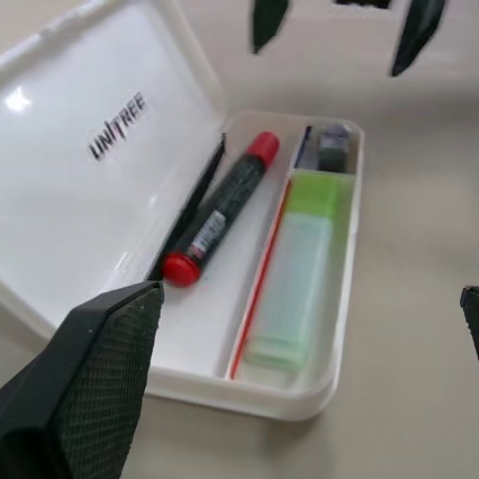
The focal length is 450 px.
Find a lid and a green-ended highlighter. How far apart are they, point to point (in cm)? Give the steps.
Lid: at (68, 151), depth ≈ 17.4 cm
Green-ended highlighter: at (280, 342), depth ≈ 17.9 cm
Difference across the image ≈ 11.3 cm
Depth difference = 17.9 - 17.4 = 0.5 cm
Distance = sqrt(difference across the image^2 + depth difference^2) = sqrt(11.3^2 + 0.5^2) = 11.3 cm
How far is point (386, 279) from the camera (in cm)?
21.4
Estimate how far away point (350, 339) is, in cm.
19.2
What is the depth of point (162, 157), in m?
0.230
